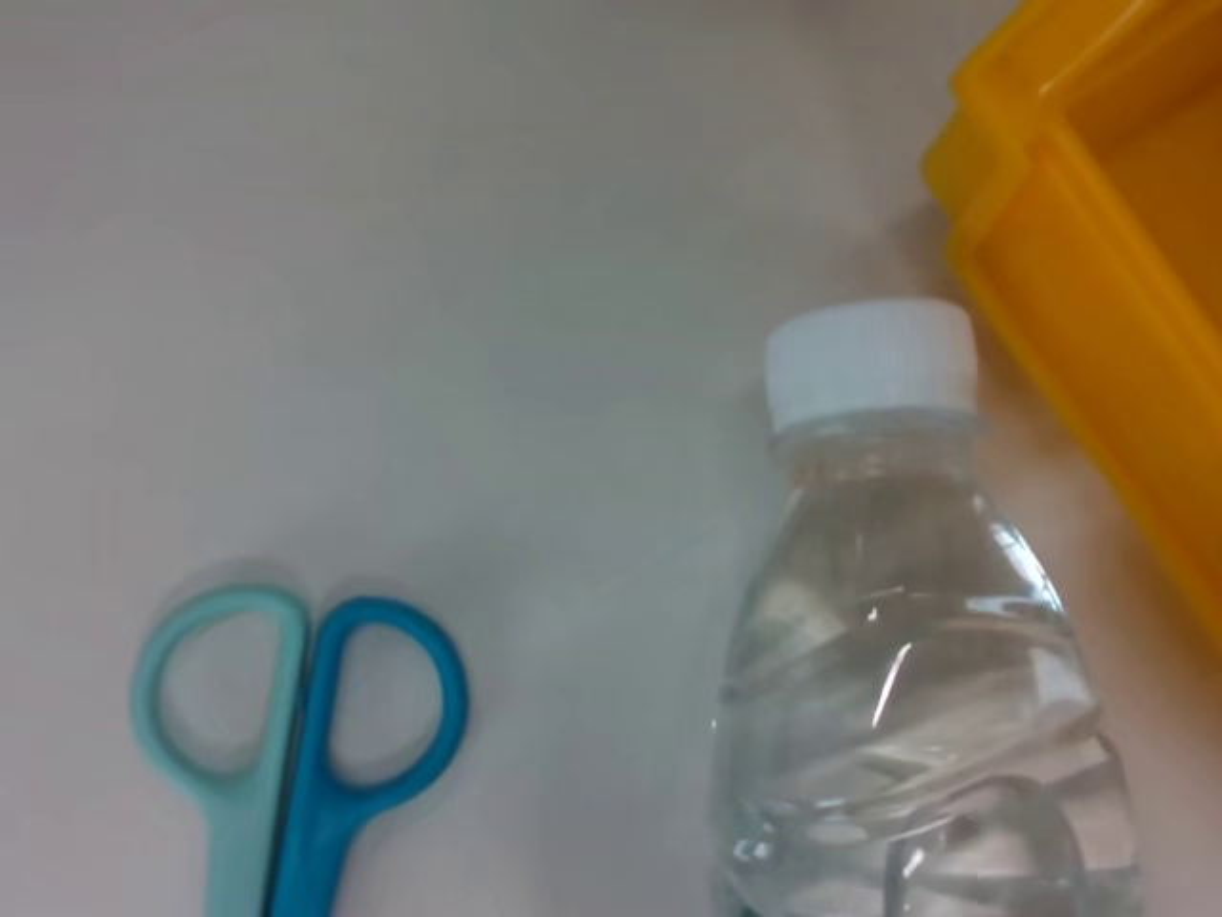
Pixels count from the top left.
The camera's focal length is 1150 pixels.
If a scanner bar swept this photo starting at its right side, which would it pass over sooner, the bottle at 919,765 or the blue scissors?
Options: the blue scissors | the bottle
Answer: the bottle
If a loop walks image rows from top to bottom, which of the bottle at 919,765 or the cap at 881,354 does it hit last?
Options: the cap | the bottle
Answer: the bottle
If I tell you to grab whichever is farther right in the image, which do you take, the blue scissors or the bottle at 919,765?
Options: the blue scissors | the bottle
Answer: the bottle
